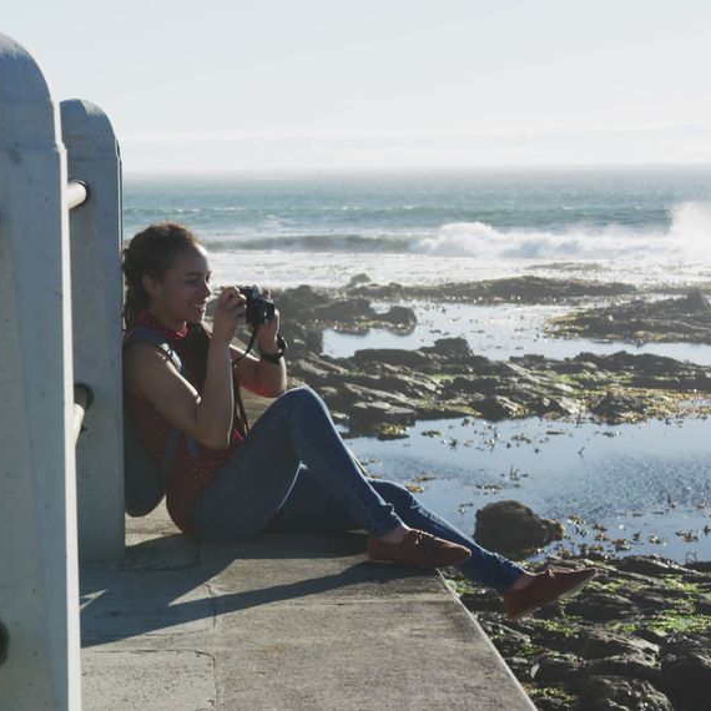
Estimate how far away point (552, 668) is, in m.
4.98
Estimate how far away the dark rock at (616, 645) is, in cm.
537.5
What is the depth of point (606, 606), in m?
6.50
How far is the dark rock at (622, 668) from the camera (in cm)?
509.0
